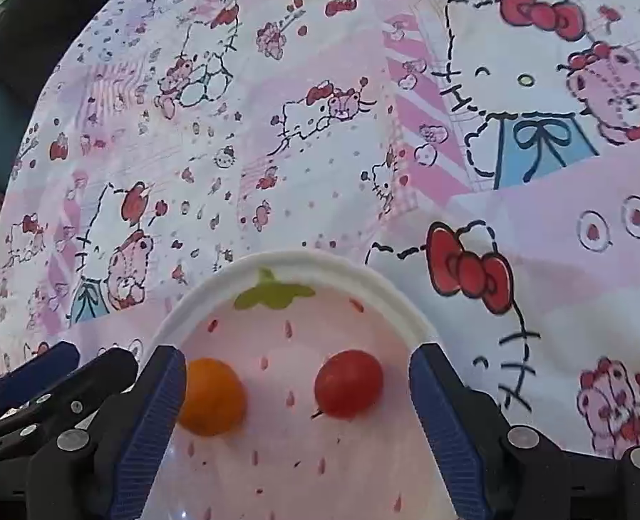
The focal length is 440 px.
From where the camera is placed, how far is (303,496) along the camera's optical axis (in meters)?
0.20

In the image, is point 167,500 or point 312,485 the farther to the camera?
point 167,500

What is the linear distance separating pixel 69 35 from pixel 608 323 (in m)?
0.81

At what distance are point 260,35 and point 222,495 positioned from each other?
0.34 m

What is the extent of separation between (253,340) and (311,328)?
0.04 metres

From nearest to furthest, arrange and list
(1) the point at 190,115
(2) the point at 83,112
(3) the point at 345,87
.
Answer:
1. (3) the point at 345,87
2. (1) the point at 190,115
3. (2) the point at 83,112

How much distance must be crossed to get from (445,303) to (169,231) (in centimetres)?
20.0

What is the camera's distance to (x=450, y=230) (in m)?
0.19

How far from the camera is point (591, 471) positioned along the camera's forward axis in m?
0.07

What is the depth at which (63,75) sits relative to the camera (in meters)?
0.42

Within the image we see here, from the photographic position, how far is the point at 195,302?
9.87 inches

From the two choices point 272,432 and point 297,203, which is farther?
point 297,203

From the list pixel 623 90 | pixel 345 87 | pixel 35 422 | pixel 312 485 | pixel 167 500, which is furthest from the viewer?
pixel 345 87

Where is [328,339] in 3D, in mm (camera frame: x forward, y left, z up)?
(223, -5, -41)

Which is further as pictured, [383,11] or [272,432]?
[383,11]

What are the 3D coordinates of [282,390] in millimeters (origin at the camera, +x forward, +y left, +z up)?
(229, 20, -70)

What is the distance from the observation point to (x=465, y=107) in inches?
8.19

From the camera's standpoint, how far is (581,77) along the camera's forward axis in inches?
6.84

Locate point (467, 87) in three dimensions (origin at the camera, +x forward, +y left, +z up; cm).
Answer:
(21.1, -7.9, 9.0)

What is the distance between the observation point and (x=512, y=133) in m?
0.19

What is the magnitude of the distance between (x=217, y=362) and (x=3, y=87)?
1.729 feet

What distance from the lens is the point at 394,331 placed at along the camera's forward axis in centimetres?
19.3

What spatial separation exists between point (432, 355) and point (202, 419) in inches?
5.83
